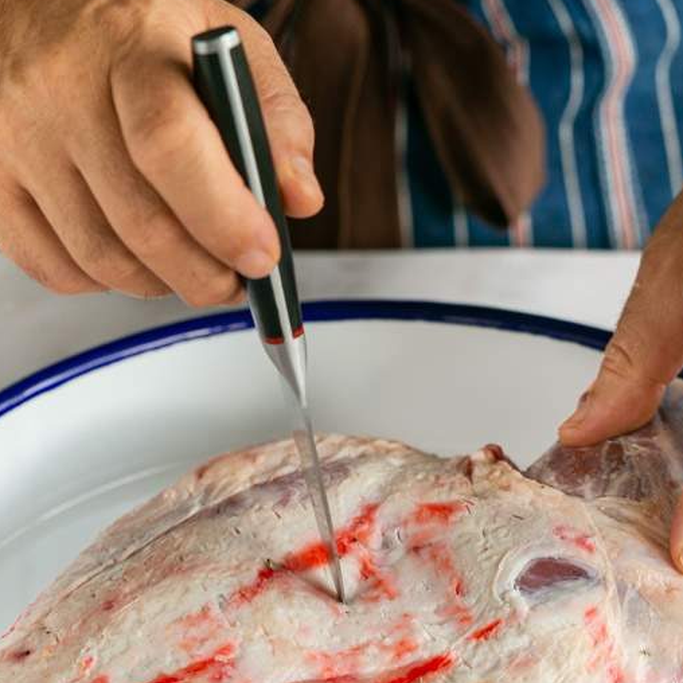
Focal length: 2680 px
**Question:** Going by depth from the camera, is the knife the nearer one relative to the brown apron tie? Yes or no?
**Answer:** yes

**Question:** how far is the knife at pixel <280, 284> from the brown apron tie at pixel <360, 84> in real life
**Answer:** 39.6 cm

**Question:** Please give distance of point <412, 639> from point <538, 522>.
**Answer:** 6.5 cm

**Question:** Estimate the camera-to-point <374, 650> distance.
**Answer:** 88.8 cm

